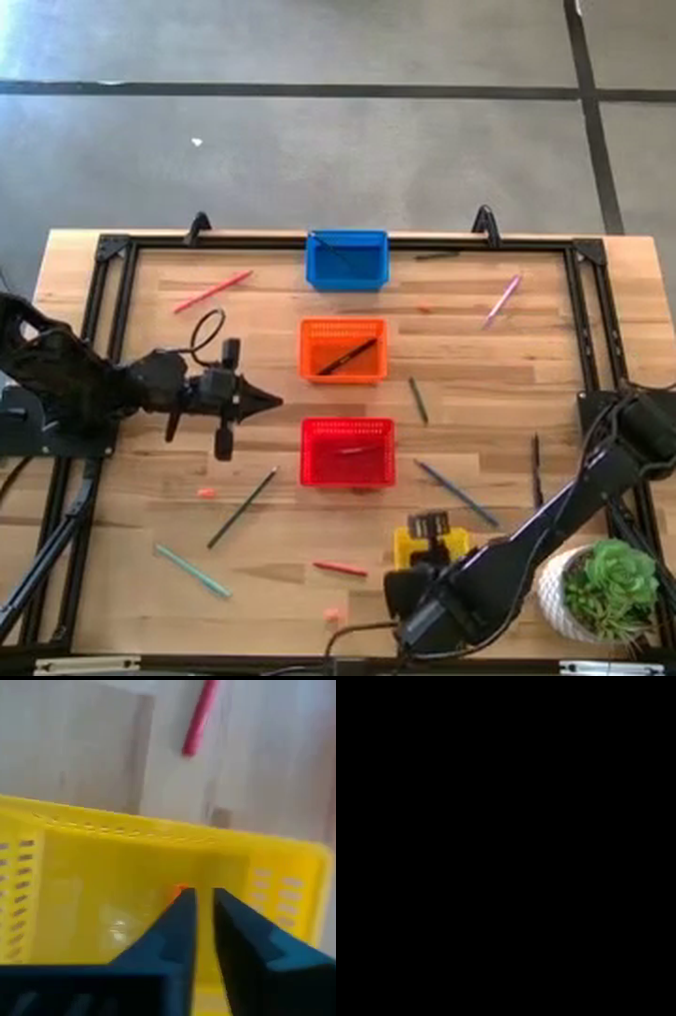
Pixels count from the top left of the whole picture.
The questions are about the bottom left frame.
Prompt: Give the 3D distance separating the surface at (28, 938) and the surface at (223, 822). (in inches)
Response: Approximately 5.1 in.

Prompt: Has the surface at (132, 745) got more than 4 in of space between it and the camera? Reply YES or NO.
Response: YES.

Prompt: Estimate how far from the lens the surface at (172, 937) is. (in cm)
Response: Approximately 6.8 cm.

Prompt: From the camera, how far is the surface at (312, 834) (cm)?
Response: Approximately 19.6 cm.

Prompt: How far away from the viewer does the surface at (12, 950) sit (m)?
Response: Approximately 0.154 m.

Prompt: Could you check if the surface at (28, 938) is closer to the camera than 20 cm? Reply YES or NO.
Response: YES.

